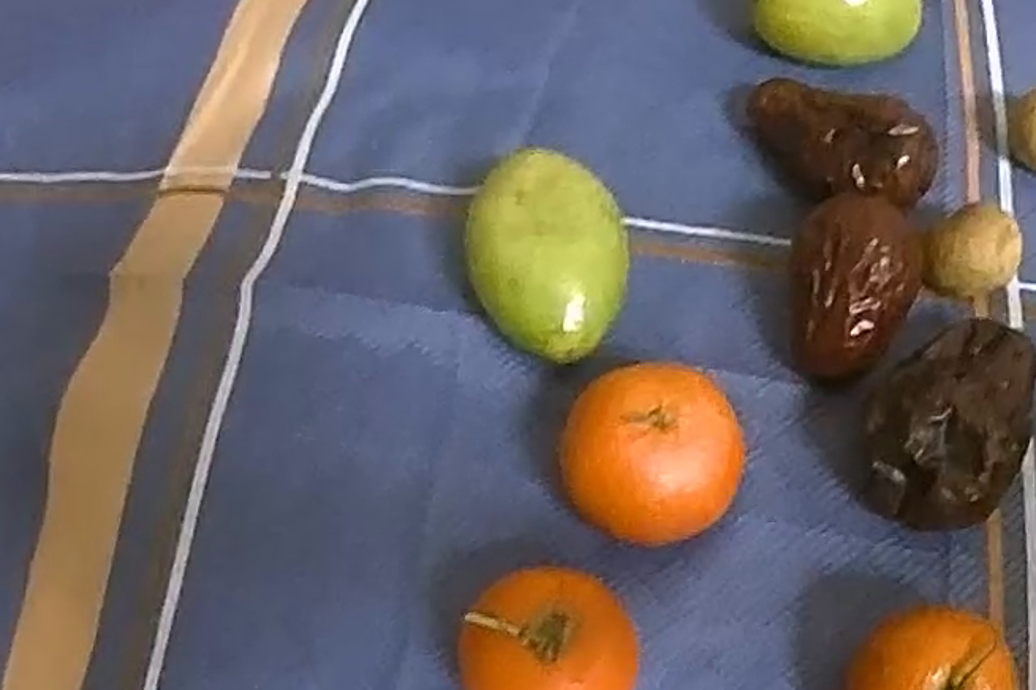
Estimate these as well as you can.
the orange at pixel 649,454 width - 3.8 cm
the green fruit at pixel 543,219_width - 3.6 cm
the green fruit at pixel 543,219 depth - 21.1 cm
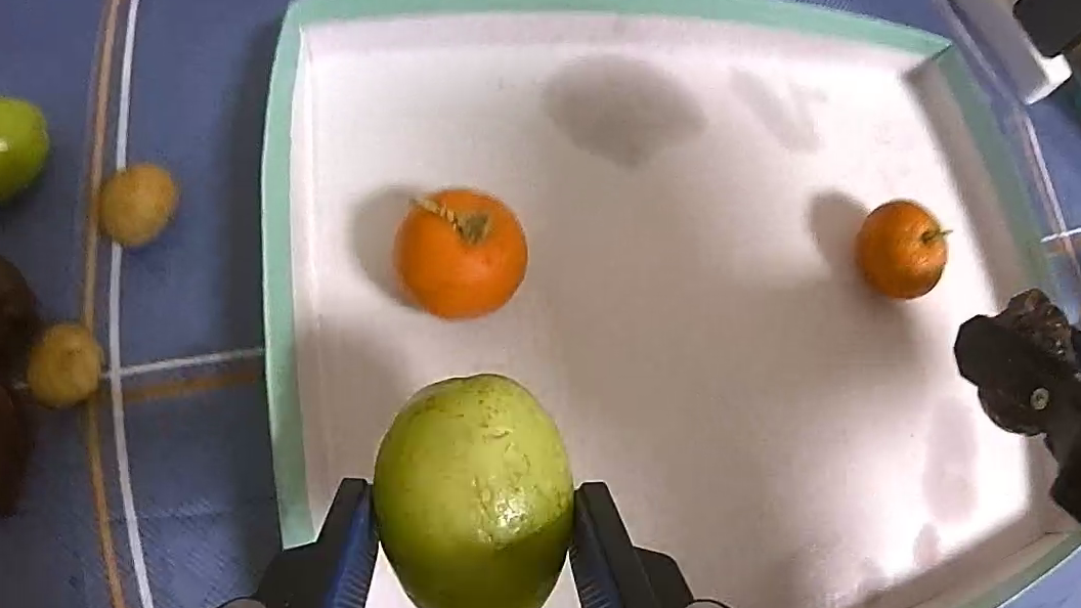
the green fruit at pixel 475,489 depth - 9.6 cm
